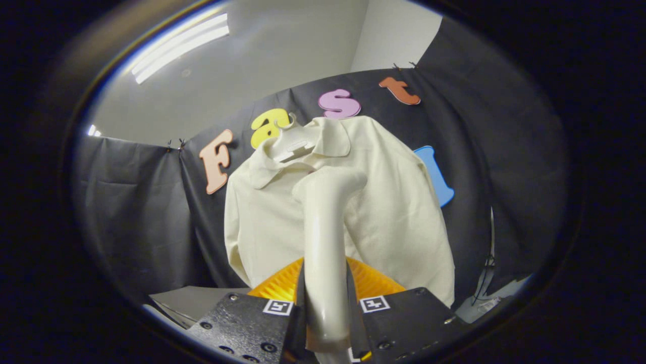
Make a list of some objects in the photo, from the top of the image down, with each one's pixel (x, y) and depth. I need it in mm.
- purple letter s: [337, 103]; 719 mm
- white clothes hanger: [294, 140]; 354 mm
- blue letter: [444, 193]; 567 mm
- cream collared shirt: [395, 226]; 266 mm

